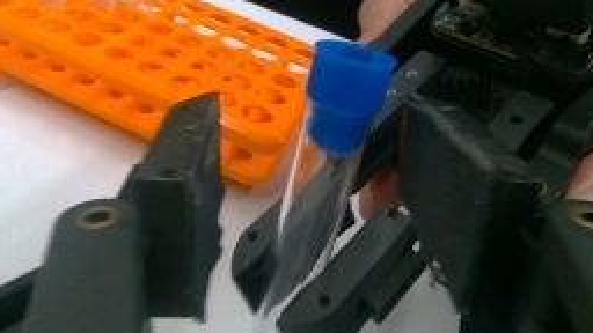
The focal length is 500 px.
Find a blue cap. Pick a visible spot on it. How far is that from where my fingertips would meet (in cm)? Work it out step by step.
Where the fingertips would meet: at (306, 136), depth ~ 11.2 cm
Blue cap: at (353, 68), depth ~ 9.4 cm
Forward = object depth - fingertip depth = 9.4 - 11.2 = -1.8 cm
Right of the fingertips ~ 0.7 cm
Down from the fingertips ~ -1.3 cm
Distance = sqrt(forward**2 + right**2 + down**2) = sqrt((-1.8)**2 + 0.7**2 + (-1.3)**2) = 2.3 cm
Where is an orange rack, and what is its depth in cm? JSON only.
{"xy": [119, 63], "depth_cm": 28.7}
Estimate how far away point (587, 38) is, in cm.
14.2
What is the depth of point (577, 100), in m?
0.13
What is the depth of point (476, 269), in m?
0.08
